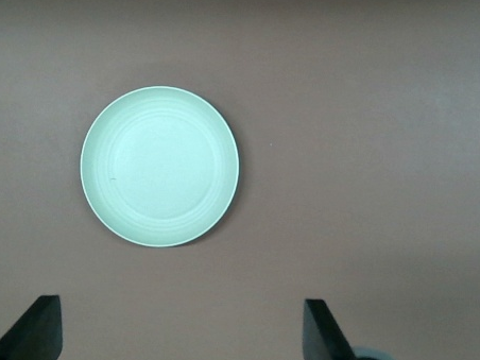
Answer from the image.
**How far is the green plate at column 159, row 157 displaced vertically from the end effector's aim, in the end effector frame? Tell me briefly.**
Looks like 0.8 cm up.

**Would the hand remain short of the green plate at column 159, row 157 following a 80 cm forward move along its axis? (Y/N)**
N

**left/right distance from the fingertips to the green plate at column 159, row 157
Tell me briefly.**
6.2 cm to the left or so.

